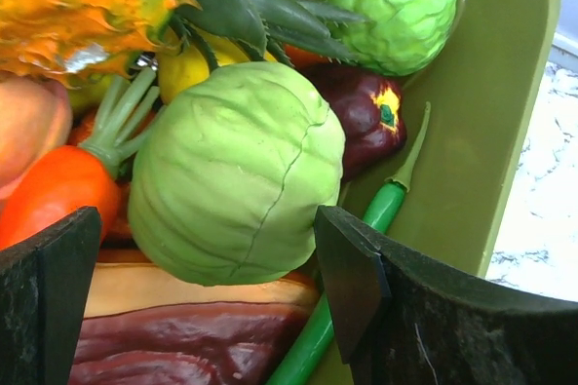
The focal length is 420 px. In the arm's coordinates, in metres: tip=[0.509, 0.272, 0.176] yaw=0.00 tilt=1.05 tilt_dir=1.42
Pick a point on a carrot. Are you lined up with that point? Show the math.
Carrot: pixel (67, 182)
Where the gripper would land if lowered vertically: (207, 213)
Gap right in the image: about -0.050 m
Gap up in the image: about 0.013 m
Image right, in the arm's axes = (cos(yaw), sin(yaw)) = (cos(0.00), sin(0.00)) = (1.000, 0.000)
Image up, in the arm's axes = (-sin(yaw), cos(yaw)) = (0.000, 1.000)
Move = gap right * image right + gap up * image up = -0.050 * (1.000, 0.000) + 0.013 * (0.000, 1.000) = (-0.050, 0.013) m
Target = tip + move = (0.509, 0.272) + (-0.050, 0.013) = (0.459, 0.285) m
Distance to move = sqrt((-0.050)^2 + 0.013^2) = 0.052 m
Lined up (within 0.02 m)? 0.052 >= 0.02, so no
